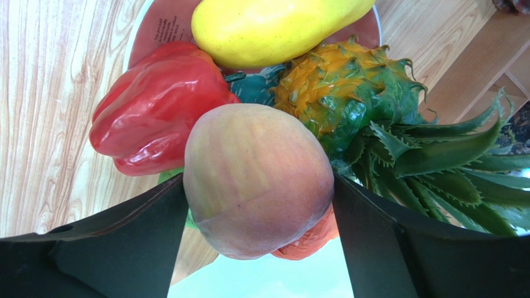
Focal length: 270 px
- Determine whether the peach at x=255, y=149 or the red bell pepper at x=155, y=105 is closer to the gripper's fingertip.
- closer: the peach
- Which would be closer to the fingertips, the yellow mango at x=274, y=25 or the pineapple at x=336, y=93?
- It would be the pineapple.
